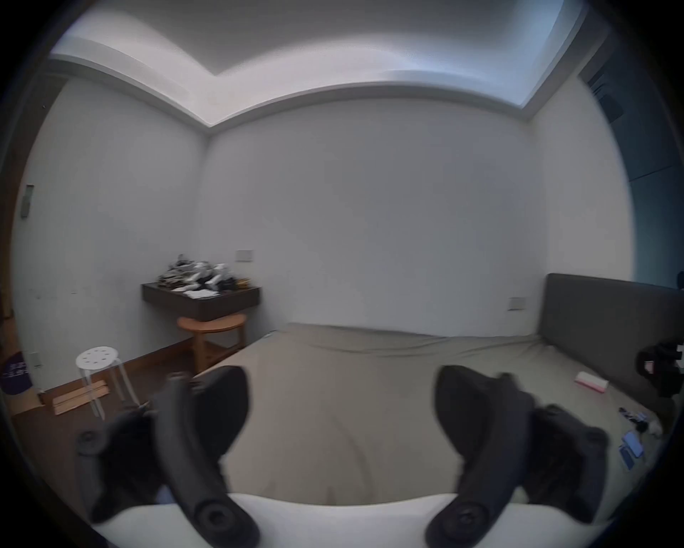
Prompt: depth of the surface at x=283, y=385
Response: 0.71 m, roughly.

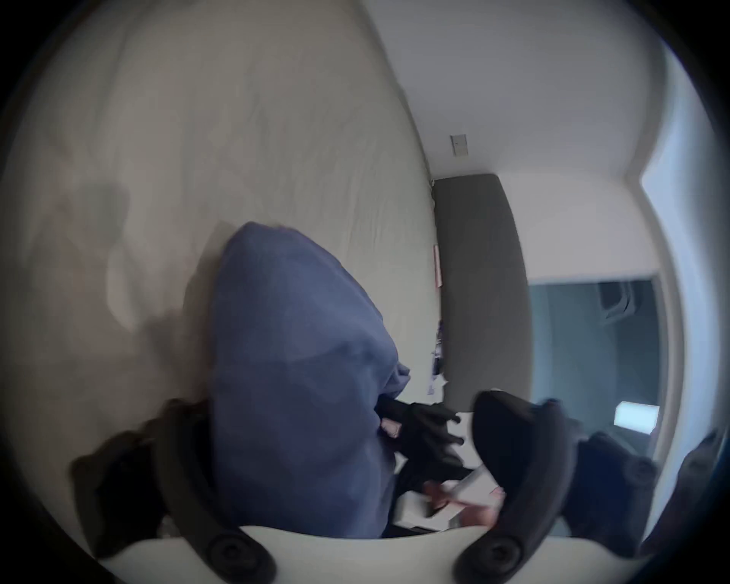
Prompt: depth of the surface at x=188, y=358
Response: 0.06 m, roughly.

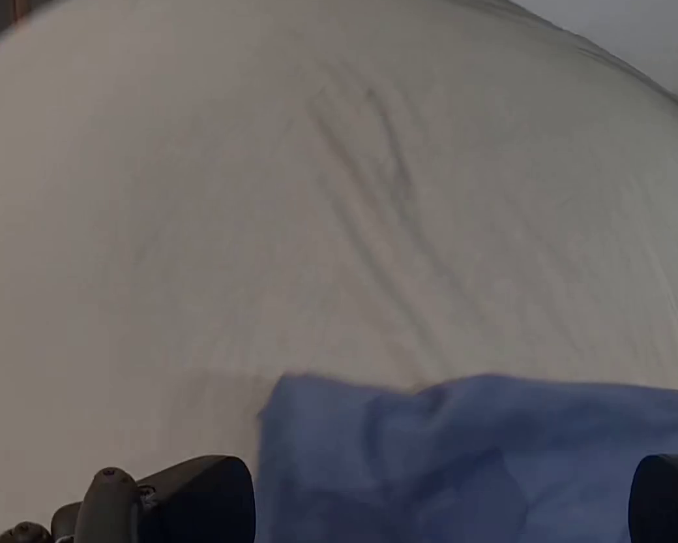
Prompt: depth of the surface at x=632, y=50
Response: 0.87 m, roughly.

